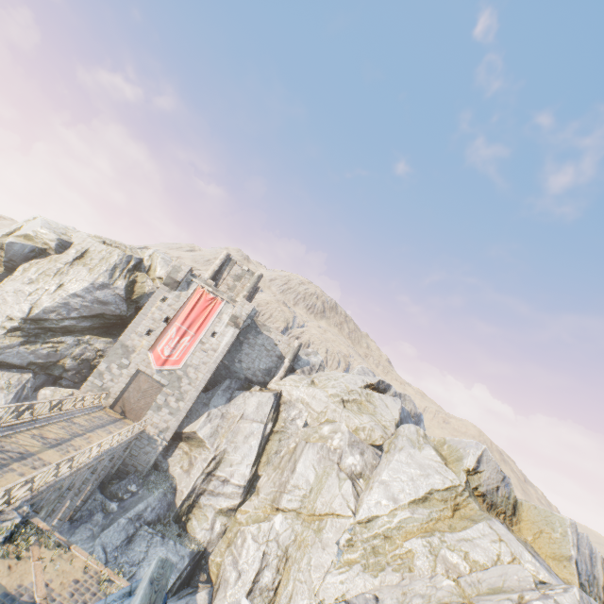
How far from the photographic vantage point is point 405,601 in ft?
47.6

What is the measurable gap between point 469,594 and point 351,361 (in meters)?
59.3

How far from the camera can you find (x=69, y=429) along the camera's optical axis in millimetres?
19000

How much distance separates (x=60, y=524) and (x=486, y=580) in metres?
24.8

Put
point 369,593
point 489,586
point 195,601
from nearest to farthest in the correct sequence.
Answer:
point 489,586, point 369,593, point 195,601

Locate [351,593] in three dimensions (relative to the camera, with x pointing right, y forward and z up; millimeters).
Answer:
(2613, 15930, -15357)

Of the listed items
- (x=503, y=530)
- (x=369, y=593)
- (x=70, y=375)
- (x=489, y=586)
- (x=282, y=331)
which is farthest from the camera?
(x=282, y=331)

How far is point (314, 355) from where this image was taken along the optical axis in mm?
37250

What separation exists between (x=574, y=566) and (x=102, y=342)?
3896 cm

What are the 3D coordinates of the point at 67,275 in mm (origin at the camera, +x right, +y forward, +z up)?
(-22775, 29328, 2612)

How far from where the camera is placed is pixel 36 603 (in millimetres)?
8539

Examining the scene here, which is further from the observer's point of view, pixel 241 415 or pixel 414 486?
pixel 241 415

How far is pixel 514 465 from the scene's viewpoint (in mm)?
66875

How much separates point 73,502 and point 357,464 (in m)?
19.3

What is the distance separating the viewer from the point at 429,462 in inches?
845

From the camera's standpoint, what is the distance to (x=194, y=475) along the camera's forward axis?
25250 mm

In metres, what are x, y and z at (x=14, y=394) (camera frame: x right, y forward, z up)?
(-23.54, 24.73, -7.61)

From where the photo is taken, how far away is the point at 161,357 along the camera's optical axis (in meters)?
28.5

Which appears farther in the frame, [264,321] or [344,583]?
[264,321]

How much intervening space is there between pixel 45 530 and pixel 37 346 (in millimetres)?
21642

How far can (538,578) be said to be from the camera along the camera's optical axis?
50.1ft

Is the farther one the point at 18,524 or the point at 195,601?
the point at 195,601

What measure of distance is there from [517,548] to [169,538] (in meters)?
22.0
